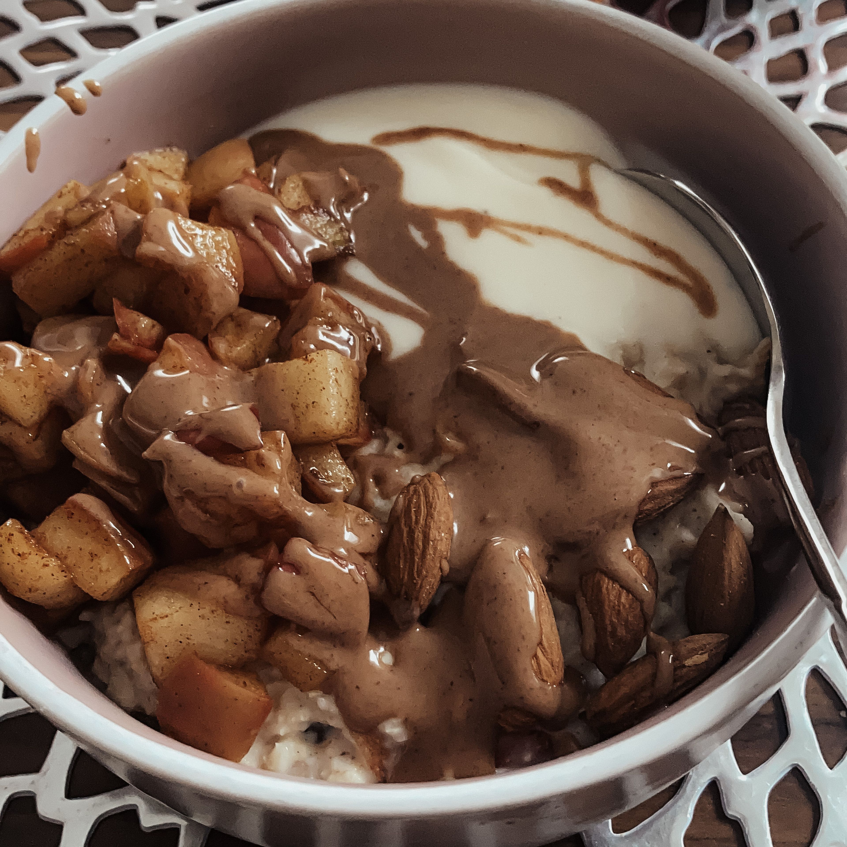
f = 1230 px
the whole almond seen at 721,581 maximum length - 0.022 metres
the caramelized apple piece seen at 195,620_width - 0.020 metres
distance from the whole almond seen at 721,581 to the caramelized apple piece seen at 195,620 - 0.079 metres
